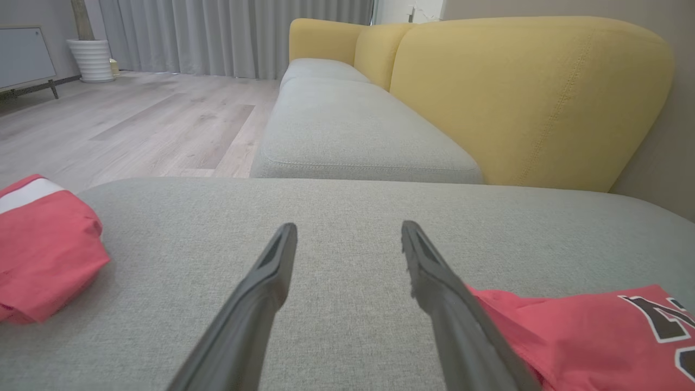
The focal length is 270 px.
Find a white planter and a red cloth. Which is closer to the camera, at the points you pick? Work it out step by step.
White planter: pixel (90, 50), depth ≈ 232.1 cm
Red cloth: pixel (54, 256), depth ≈ 19.1 cm
Comparison: 19.1 < 232.1
Answer: red cloth
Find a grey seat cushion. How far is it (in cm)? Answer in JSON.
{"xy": [534, 242], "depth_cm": 31.5}
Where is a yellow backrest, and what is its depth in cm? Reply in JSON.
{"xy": [541, 88], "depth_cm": 55.2}
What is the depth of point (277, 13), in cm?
306.1
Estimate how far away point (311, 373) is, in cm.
17.6
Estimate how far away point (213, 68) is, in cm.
324.4
